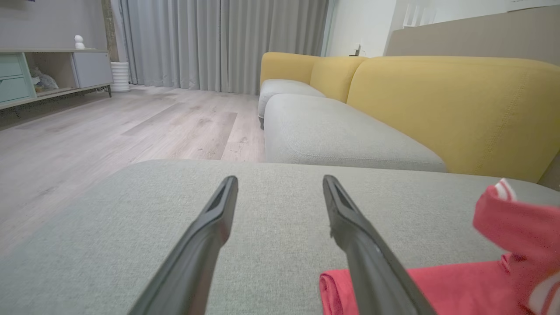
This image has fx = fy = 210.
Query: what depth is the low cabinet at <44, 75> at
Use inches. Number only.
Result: 67.6
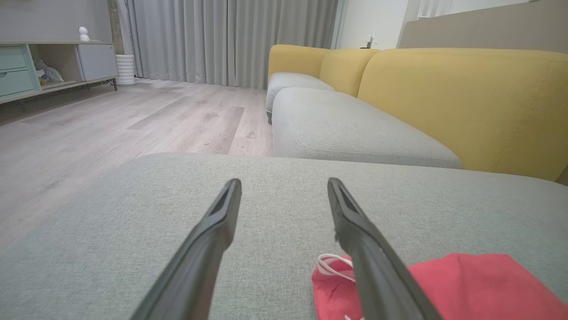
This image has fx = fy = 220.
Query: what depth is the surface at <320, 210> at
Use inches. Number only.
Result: 11.1
